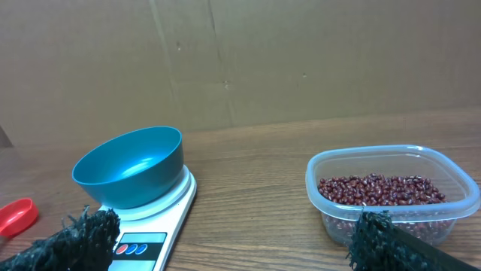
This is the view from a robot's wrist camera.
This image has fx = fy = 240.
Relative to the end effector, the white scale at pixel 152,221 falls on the left.
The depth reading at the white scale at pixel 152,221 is 344 mm.
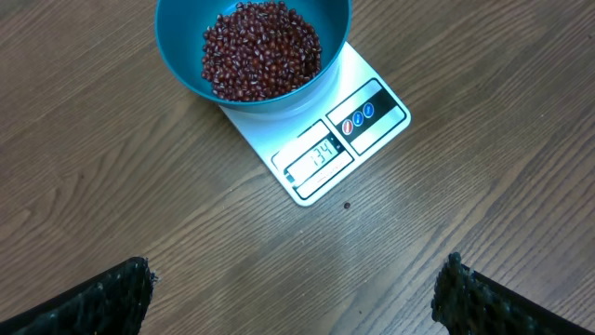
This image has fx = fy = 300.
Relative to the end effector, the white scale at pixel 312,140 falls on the right.
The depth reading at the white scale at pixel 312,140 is 310 mm.
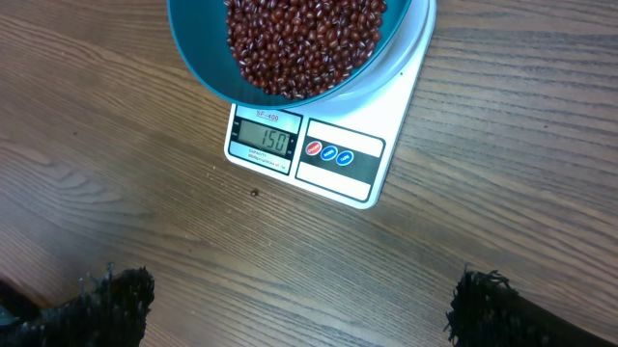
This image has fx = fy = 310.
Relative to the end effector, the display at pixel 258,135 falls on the left.
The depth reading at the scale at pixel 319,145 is 268 mm.
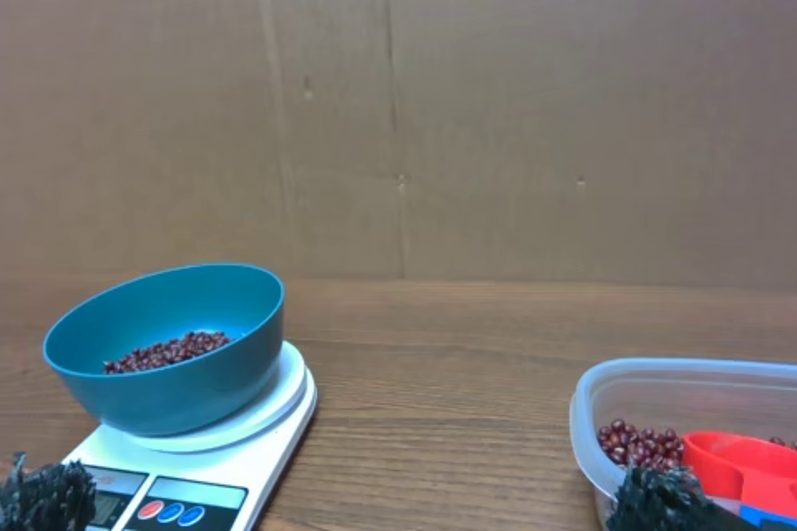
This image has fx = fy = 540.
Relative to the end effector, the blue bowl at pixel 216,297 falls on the left.
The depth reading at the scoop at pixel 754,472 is 243 mm.
